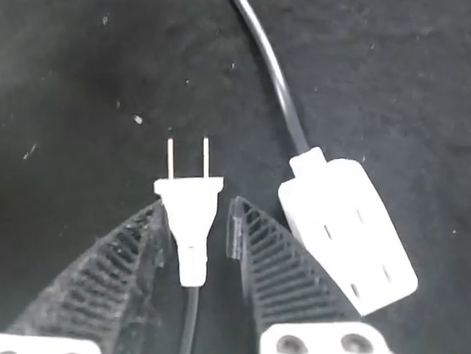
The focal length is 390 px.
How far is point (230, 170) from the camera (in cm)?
14.9
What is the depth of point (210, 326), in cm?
15.0
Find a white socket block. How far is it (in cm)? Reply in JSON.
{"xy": [348, 231], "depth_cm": 13.1}
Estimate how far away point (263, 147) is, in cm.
14.9
